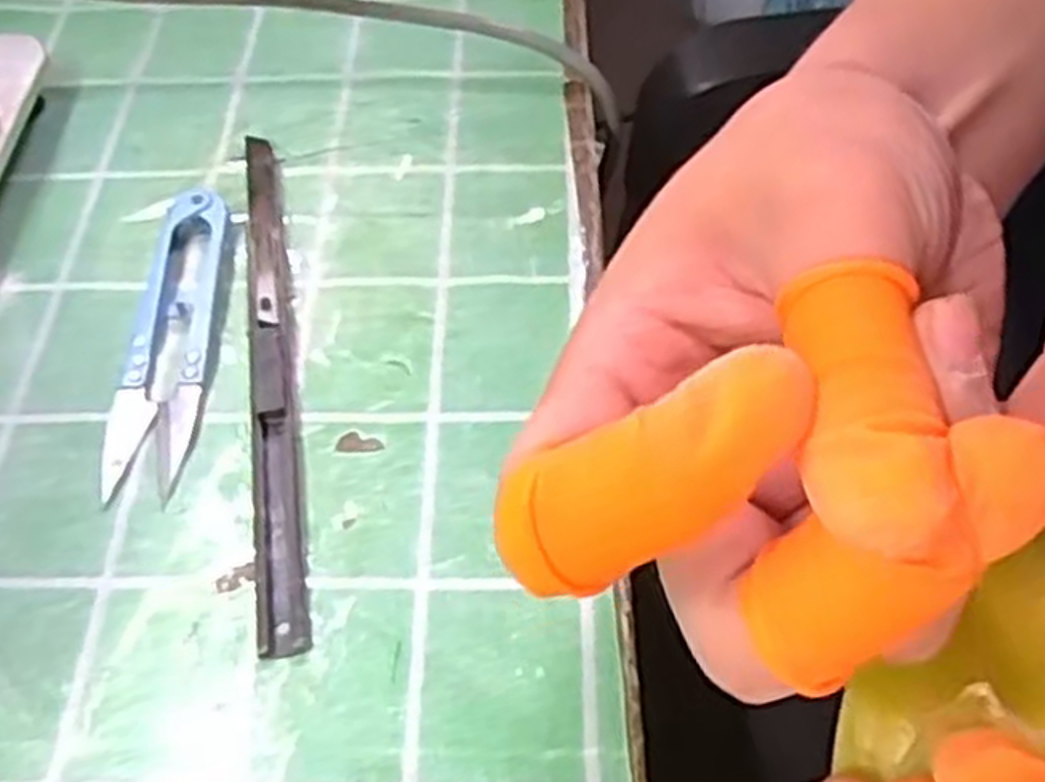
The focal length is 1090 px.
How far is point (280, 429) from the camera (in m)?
0.298
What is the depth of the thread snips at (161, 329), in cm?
30.6
